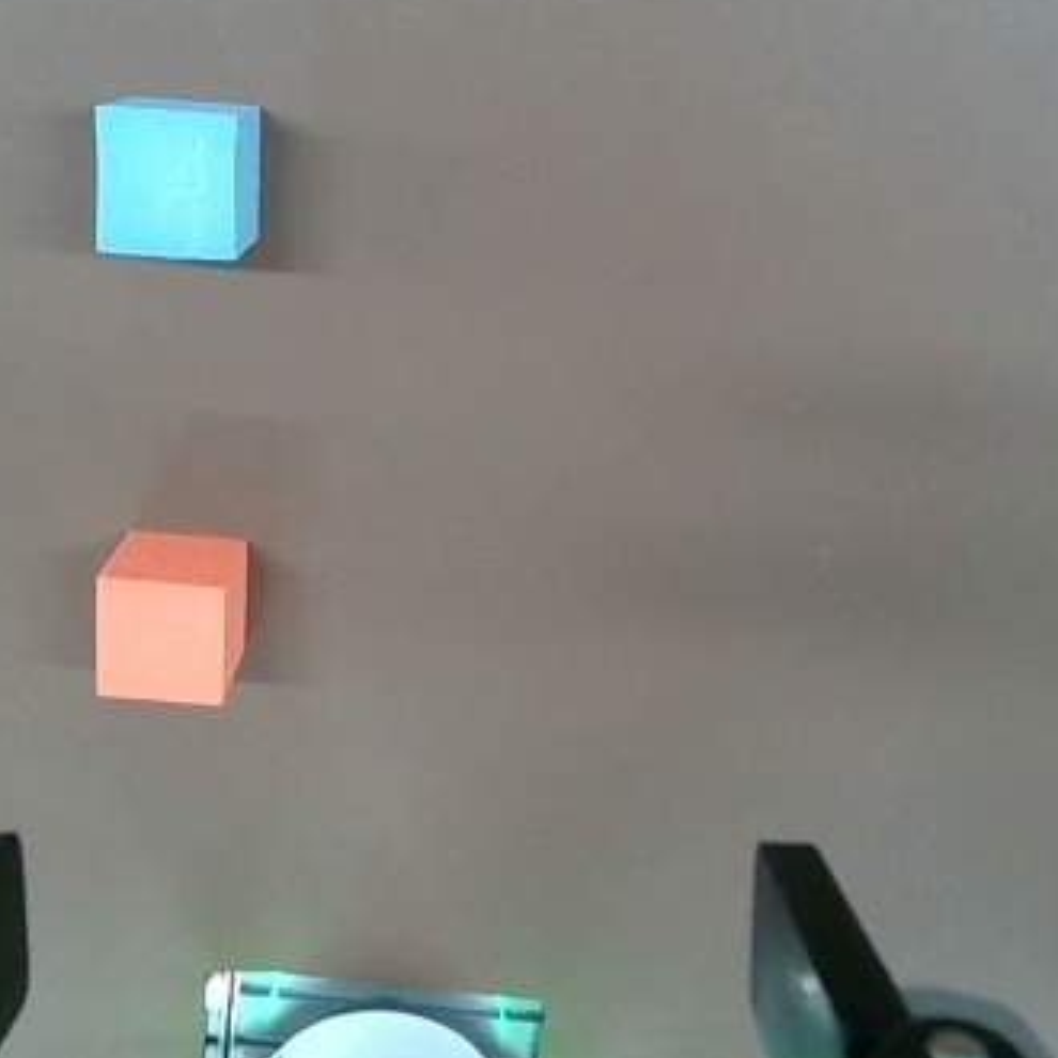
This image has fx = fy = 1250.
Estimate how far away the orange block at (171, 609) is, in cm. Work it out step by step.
True size: about 8.2 cm
Endpoints: (171, 533), (171, 700)
Apparent size = 700 - 533 = 167 px
Distance = focal length * true size / apparent size = 1250 * 8.2 / 167 = 61.4 cm
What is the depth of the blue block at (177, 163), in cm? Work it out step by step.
True size: about 6.4 cm
Endpoints: (175, 257), (179, 99)
Apparent size = sqrt((179 - 175)^2 + (257 - 99)^2) = 158 px
Distance = focal length * true size / apparent size = 1250 * 6.4 / 158 = 50.6 cm
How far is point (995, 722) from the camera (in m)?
0.663
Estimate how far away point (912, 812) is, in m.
0.679
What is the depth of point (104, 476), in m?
0.617
